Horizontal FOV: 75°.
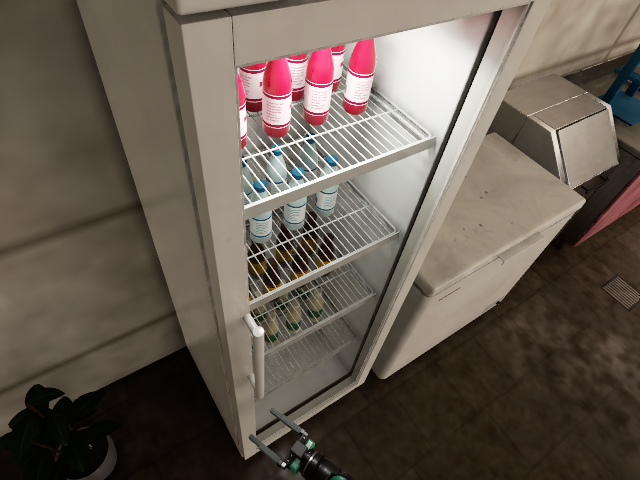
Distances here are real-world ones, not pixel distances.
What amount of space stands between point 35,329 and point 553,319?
2.477 meters

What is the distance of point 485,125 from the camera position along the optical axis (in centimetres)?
83.5

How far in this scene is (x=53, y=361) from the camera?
5.172ft

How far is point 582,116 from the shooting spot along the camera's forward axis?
1979mm

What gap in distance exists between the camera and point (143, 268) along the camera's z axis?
1.500m

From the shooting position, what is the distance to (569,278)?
2.582 m

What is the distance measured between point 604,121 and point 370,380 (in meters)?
1.693

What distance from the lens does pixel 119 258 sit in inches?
55.15

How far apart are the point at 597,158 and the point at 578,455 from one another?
54.65 inches

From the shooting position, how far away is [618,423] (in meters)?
2.033

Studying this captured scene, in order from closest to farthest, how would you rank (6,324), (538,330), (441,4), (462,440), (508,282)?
(441,4) → (6,324) → (462,440) → (508,282) → (538,330)

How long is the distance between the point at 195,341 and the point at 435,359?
4.072 feet

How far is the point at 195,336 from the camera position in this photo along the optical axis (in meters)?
1.436

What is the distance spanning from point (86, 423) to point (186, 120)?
1.813 m

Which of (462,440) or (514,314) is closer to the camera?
(462,440)

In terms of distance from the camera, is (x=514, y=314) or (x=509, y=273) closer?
(x=509, y=273)

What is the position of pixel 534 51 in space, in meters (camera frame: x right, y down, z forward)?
(1.007, -0.885, 1.972)

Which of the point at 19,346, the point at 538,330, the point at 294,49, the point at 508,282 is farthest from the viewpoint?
the point at 538,330

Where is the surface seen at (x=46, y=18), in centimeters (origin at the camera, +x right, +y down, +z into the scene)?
(-54.5, -44.1, 83.8)

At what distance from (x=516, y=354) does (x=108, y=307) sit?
6.441ft

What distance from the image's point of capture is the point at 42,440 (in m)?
1.295

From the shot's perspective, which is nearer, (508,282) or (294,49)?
(294,49)

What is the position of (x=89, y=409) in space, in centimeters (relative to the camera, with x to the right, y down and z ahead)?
(-76.7, 56.4, 139.9)
